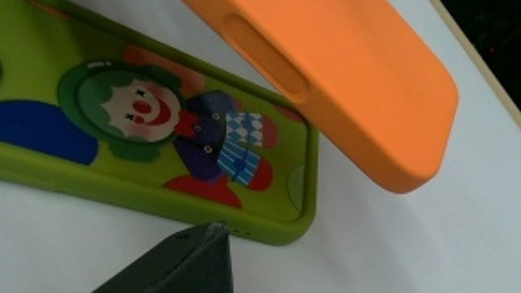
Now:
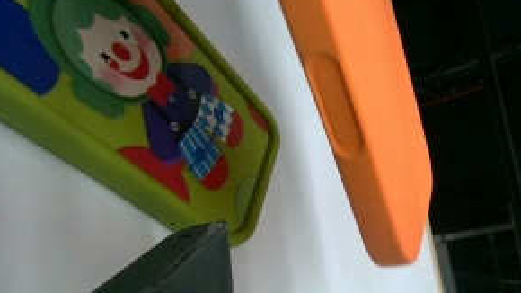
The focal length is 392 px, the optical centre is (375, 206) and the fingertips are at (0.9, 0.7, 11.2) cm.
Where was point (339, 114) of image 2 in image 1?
[276, 66]
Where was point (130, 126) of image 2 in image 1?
[168, 163]
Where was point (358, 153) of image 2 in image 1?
[309, 93]
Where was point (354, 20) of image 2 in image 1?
out of view
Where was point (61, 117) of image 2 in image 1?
[109, 176]
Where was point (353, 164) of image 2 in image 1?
[310, 105]
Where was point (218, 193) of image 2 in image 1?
[268, 191]
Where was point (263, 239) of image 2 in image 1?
[344, 218]
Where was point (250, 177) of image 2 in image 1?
[297, 167]
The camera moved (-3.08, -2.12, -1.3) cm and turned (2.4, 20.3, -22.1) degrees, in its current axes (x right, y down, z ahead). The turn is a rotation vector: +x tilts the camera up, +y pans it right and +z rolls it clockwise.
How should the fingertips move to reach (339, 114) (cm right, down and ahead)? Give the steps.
Same point in image 1: (276, 66)
Lens distortion: small
With the camera's turn undone = (276, 66) rotated by (-2.4, -20.3, 22.1) degrees = (184, 7)
Parallax in x = 184 - 339 = -155 px
Pixels from centre = 184 - 375 = -191 px
Depth = (focal length * move right - pixels from centre * move ahead) / parallax = (392 * (-3.08) - (-191) * (-1.3)) / (-155) = (-1207.36 - 248.3) / (-155) = -1455.66 / (-155) = 9.4 cm
Right of the camera = (x - centre x) * depth / focal length = (339 - 375) * 9.4 / 392 = -0.9 cm
Down from the camera = (y - centre y) * depth / focal length = (114 - 206) * 9.4 / 392 = -2.2 cm
Offset = (right, down, depth) - fingertips = (-0.9, -2.2, 9.4) - (0.9, 0.7, 11.2) = (-1.8, -2.9, -1.8) cm
Between the fingers? no
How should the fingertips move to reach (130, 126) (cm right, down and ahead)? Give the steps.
Same point in image 1: (168, 163)
Lens distortion: small
With the camera's turn undone = (168, 163) rotated by (-2.4, -20.3, 22.1) degrees = (-11, 41)
Parallax in x = -11 - 130 = -141 px
Pixels from centre = -11 - 375 = -386 px
Depth = (focal length * move right - pixels from centre * move ahead) / parallax = (392 * (-3.08) - (-386) * (-1.3)) / (-141) = (-1207.36 - 501.8) / (-141) = -1709.16 / (-141) = 12.1 cm
Right of the camera = (x - centre x) * depth / focal length = (130 - 375) * 12.1 / 392 = -7.6 cm
Down from the camera = (y - centre y) * depth / focal length = (126 - 206) * 12.1 / 392 = -2.5 cm
Offset = (right, down, depth) - fingertips = (-7.6, -2.5, 12.1) - (0.9, 0.7, 11.2) = (-8.5, -3.2, 0.9) cm
Between the fingers? no
